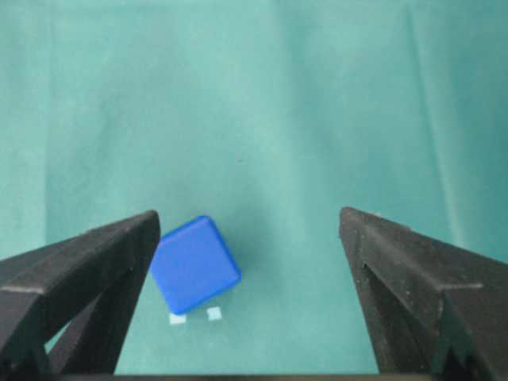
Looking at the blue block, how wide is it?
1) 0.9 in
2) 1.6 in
2
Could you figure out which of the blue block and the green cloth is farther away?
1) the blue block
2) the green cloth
2
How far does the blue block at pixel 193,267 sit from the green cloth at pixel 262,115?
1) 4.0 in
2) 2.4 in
1
